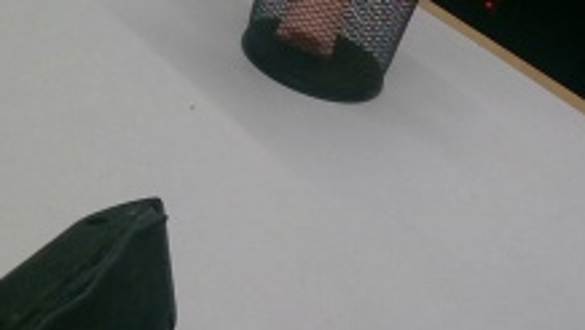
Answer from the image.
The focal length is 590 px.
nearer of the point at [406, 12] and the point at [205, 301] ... point at [205, 301]
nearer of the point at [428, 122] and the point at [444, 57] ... point at [428, 122]
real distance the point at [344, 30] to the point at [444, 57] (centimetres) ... 15.4
